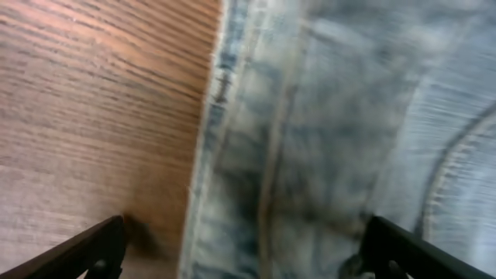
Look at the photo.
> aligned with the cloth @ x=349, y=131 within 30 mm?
no
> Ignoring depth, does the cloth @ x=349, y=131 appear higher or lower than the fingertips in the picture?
higher
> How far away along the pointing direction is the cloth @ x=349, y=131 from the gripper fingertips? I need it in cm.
~3.3 cm
